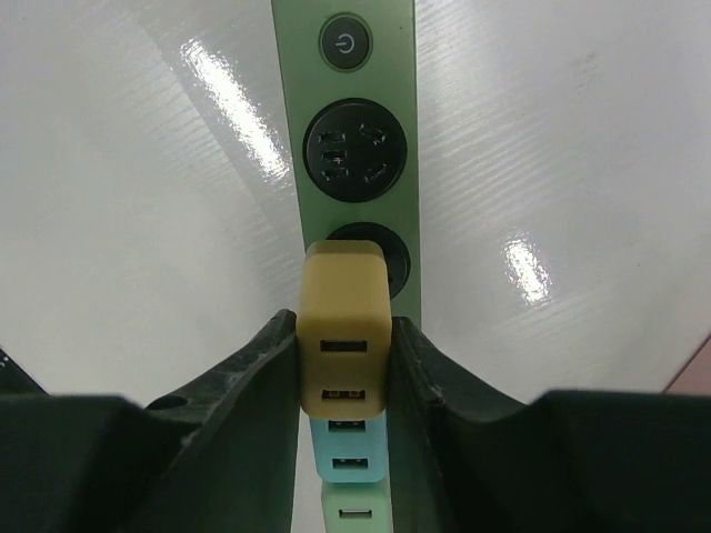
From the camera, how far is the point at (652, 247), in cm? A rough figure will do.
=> 20 cm.
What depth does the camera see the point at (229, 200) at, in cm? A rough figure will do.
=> 19 cm.
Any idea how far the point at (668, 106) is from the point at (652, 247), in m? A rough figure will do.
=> 0.06 m.
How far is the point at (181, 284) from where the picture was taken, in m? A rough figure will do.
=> 0.21 m.
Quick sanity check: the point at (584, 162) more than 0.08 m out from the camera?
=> Yes.
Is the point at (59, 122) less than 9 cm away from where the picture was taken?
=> No.
